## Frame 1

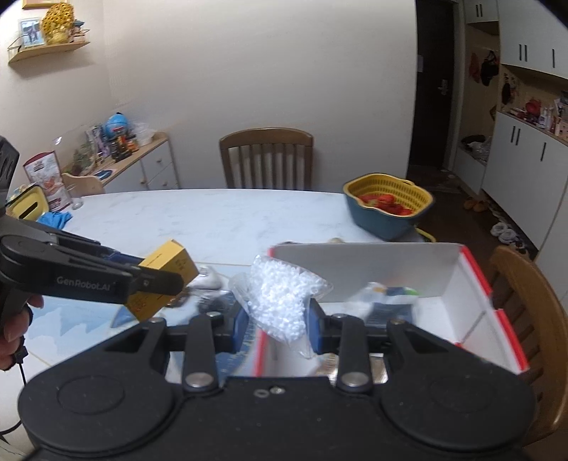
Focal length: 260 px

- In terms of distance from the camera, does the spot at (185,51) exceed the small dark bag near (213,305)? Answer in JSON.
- {"answer": true}
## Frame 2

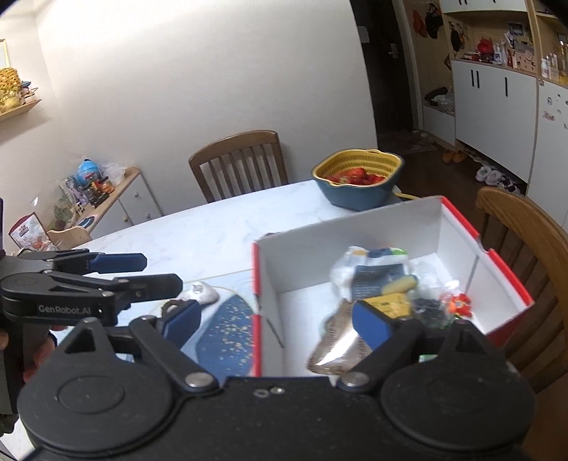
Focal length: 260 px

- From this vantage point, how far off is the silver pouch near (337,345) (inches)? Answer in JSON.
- {"answer_in": 10.6}
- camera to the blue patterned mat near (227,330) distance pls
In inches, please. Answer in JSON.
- {"answer_in": 15.1}
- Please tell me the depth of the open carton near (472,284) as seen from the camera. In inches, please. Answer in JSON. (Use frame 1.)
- {"answer_in": 11.2}
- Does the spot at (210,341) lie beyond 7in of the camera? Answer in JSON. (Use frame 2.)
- {"answer": true}
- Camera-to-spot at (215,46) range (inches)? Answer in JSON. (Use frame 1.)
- {"answer_in": 39.3}
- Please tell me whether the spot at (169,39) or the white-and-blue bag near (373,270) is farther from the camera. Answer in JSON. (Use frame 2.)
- {"answer": "spot at (169,39)"}
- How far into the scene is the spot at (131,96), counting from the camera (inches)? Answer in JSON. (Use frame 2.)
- {"answer_in": 41.5}
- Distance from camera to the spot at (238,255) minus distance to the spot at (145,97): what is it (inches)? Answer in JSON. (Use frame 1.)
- {"answer_in": -25.8}
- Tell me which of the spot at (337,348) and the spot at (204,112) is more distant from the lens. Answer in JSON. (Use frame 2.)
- {"answer": "spot at (204,112)"}
